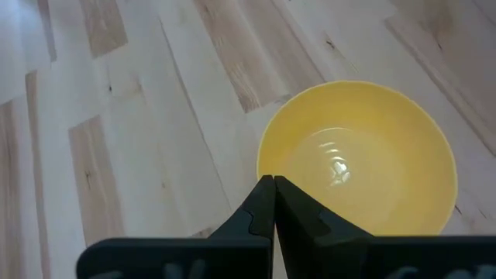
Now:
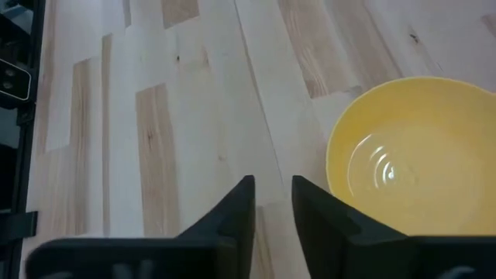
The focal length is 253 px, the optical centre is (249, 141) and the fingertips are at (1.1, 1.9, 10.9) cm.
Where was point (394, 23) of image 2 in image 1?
[312, 33]
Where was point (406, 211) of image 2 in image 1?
[345, 209]
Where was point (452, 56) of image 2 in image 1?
[364, 57]
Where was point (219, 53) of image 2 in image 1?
[152, 78]
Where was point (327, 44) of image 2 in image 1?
[255, 59]
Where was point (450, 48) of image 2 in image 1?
[361, 50]
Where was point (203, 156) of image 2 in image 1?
[145, 185]
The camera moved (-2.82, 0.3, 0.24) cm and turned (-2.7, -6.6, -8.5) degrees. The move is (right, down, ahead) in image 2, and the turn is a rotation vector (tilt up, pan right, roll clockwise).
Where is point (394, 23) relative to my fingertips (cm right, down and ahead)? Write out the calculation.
Match in image 1: (312, 33)
Lens distortion: small
With the camera's turn undone = (312, 33) rotated by (2.7, 6.6, 8.5) degrees = (363, 27)
Parallax in x = 363 − 394 = -31 px
Pixels from centre = 363 − 249 = 114 px
Depth = (focal length × move right − pixels from centre × move ahead) / parallax = (253 × (-2.82) − 114 × 0.24) / (-31) = (-713.46 − 27.36) / (-31) = -740.82 / (-31) = 23.9 cm
Right of the camera ≈ 13.9 cm
Down from the camera ≈ -11.3 cm
From the fingertips = (right, down, depth) − fingertips = (13.9, -11.3, 23.9) − (1.1, 1.9, 10.9) = (12.8, -13.2, 13.0) cm
Between the fingers? no
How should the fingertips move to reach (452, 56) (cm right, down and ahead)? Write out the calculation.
Match in image 1: (364, 57)
Lens distortion: small
With the camera's turn undone = (364, 57) rotated by (2.7, 6.6, 8.5) degrees = (417, 59)
Parallax in x = 417 − 452 = -35 px
Pixels from centre = 417 − 249 = 168 px
Depth = (focal length × move right − pixels from centre × move ahead) / parallax = (253 × (-2.82) − 168 × 0.24) / (-35) = (-713.46 − 40.32) / (-35) = -753.78 / (-35) = 21.5 cm
Right of the camera ≈ 17.6 cm
Down from the camera ≈ -7.4 cm
From the fingertips = (right, down, depth) − fingertips = (17.6, -7.4, 21.5) − (1.1, 1.9, 10.9) = (16.5, -9.3, 10.6) cm
Between the fingers? no
